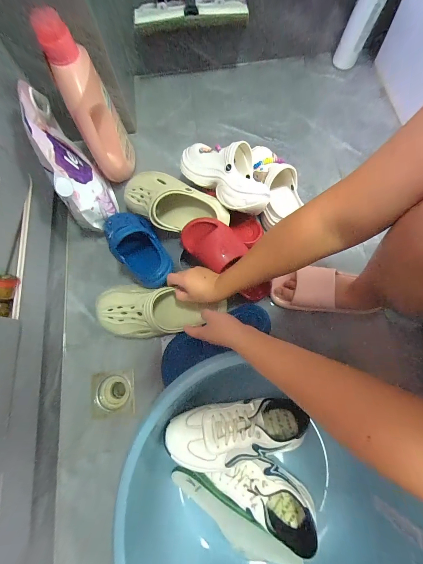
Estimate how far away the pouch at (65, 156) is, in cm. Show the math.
Opposite edges: (18, 81), (111, 216)
Actual size ≈ 38.7 cm
Apparent size = √((111 − 18)² + (216 − 81)²) = 164 px
Focal length ≈ 240 px
Depth = focal length × actual size / apparent size = 240 × 38.7 / 164 = 56.6 cm
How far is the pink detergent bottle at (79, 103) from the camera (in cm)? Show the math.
Opposite edges: (42, 6), (127, 181)
Actual size ≈ 44.6 cm
Apparent size = √((127 − 42)² + (181 − 6)²) = 195 px
Depth = focal length × actual size / apparent size = 240 × 44.6 / 195 = 54.9 cm
